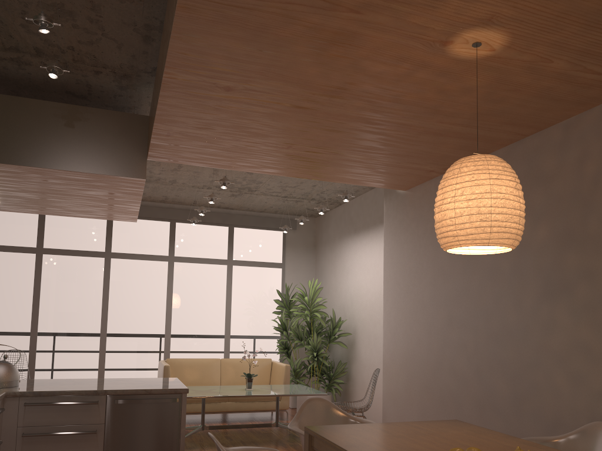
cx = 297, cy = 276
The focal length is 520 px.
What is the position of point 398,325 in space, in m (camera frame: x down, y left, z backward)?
(0.51, -1.05, -5.37)

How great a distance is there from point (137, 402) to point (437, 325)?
2667 mm

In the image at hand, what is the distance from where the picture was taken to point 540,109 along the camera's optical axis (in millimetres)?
3313

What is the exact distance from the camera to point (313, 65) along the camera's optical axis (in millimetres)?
2817

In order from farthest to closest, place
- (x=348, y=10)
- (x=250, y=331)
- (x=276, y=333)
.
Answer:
(x=250, y=331) > (x=276, y=333) > (x=348, y=10)

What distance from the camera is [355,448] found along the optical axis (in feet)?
8.06

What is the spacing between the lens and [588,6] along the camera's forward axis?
7.38 ft

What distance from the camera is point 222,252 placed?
9.18m

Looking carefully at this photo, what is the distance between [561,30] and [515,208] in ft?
2.95

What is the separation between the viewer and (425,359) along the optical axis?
16.0 ft

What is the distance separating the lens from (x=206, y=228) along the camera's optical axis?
912 cm

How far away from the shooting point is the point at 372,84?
3029 mm

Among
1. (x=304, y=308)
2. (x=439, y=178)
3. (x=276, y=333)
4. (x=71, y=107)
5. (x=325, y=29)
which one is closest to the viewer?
(x=325, y=29)

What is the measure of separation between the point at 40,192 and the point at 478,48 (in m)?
4.25

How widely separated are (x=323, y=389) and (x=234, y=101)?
21.7 feet

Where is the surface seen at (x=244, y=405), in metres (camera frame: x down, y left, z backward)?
(1.81, 0.74, -7.23)

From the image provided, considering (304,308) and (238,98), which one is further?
(304,308)

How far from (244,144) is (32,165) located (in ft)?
5.78

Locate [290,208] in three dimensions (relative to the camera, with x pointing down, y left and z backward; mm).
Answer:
(-1179, 114, -9111)

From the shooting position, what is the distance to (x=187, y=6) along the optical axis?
91.2 inches

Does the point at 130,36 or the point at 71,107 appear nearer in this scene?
the point at 130,36

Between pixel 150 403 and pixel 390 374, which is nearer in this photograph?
pixel 150 403

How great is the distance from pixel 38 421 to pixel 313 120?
2764 mm
